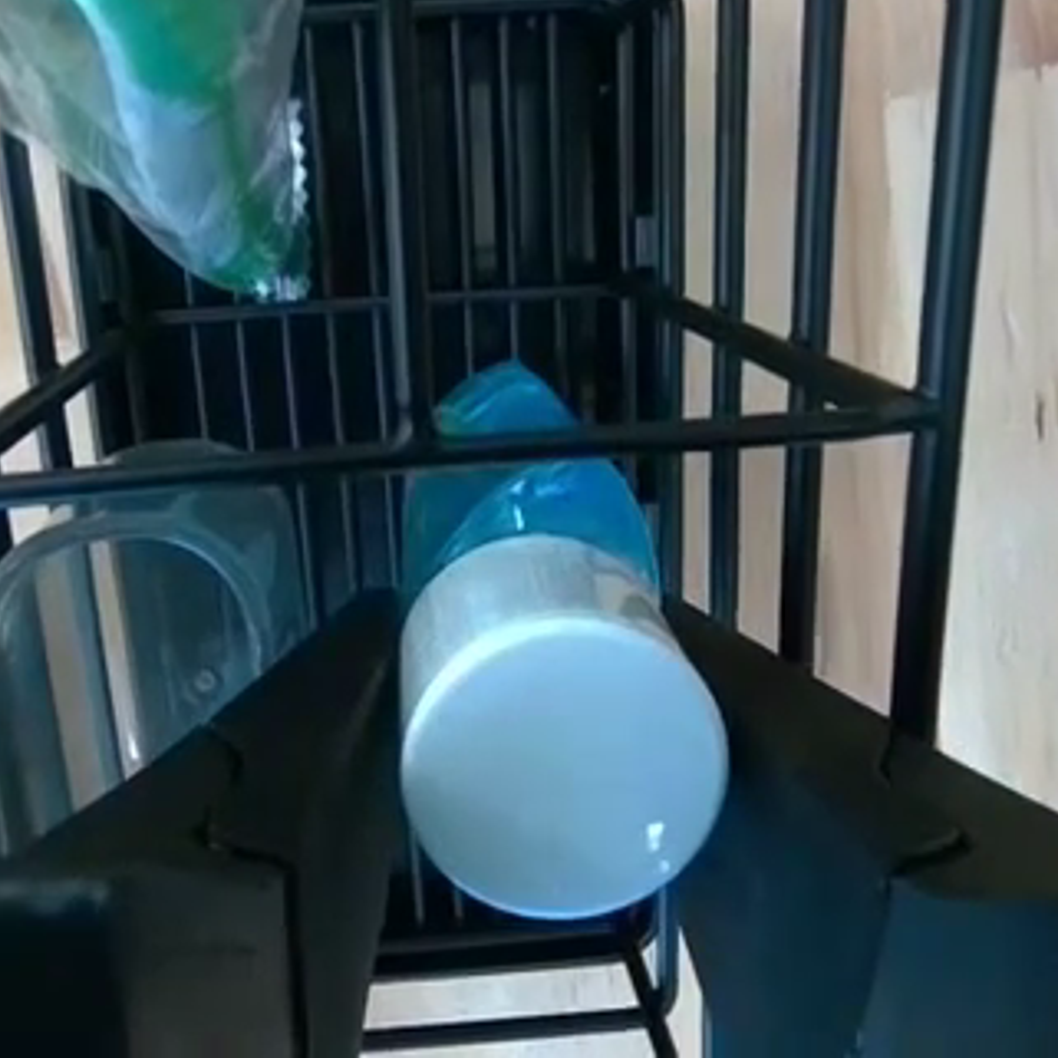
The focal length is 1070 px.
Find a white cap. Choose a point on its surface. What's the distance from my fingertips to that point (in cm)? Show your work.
Where the fingertips would meet: at (521, 661), depth ~ 11.0 cm
White cap: at (555, 736), depth ~ 7.6 cm
Forward = object depth - fingertip depth = 7.6 - 11.0 = -3.4 cm
Right of the fingertips ~ -0.1 cm
Down from the fingertips ~ 0.0 cm
Distance = sqrt(forward**2 + right**2 + down**2) = sqrt((-3.4)**2 + (-0.1)**2 + 0.0**2) = 3.4 cm
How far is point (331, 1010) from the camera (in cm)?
7.1
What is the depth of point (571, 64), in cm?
15.9
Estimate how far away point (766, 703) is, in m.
0.079
